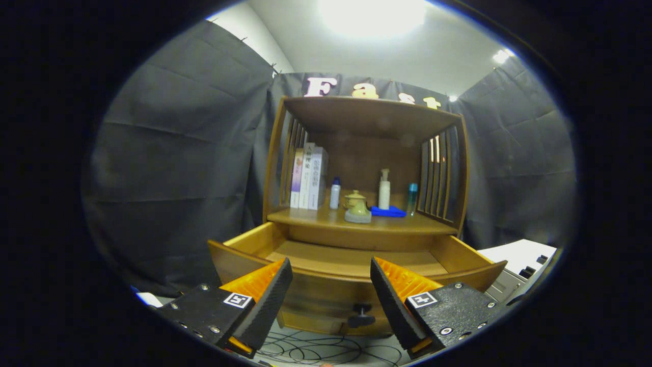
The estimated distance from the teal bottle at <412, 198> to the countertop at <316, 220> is 41.3 centimetres.
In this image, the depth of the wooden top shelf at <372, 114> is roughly 46.3 centimetres.
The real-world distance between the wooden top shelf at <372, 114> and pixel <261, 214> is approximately 94.3 centimetres.
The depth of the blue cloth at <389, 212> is 55.1 centimetres.
